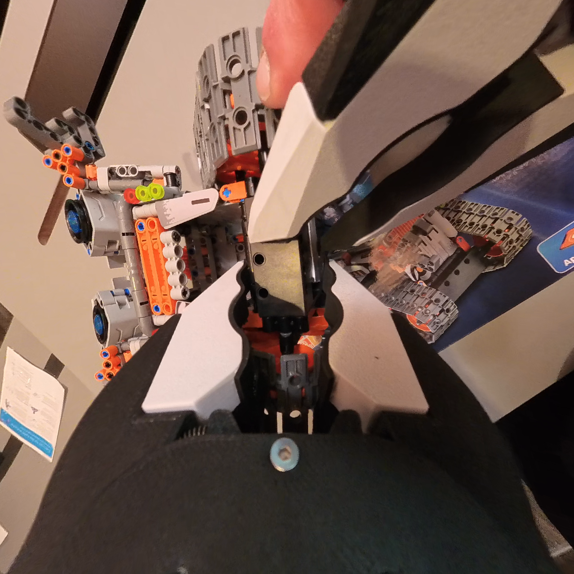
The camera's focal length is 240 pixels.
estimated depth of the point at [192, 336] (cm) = 8.2
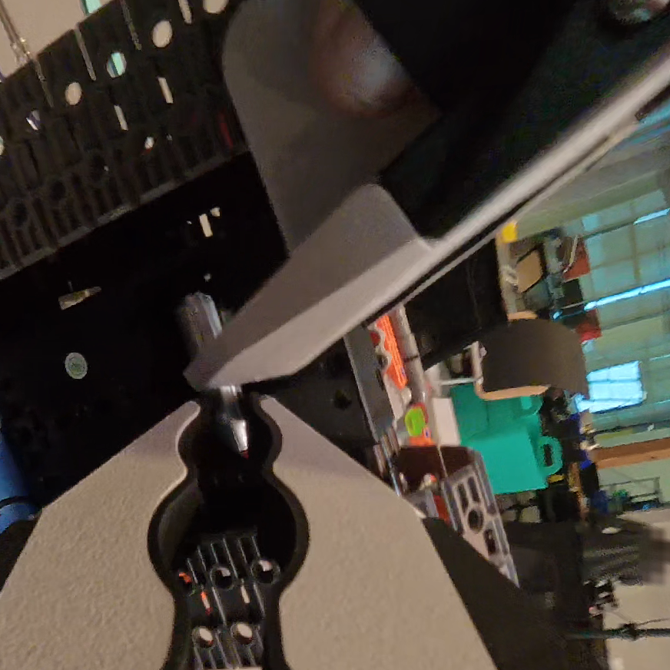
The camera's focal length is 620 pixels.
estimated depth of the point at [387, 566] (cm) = 8.3
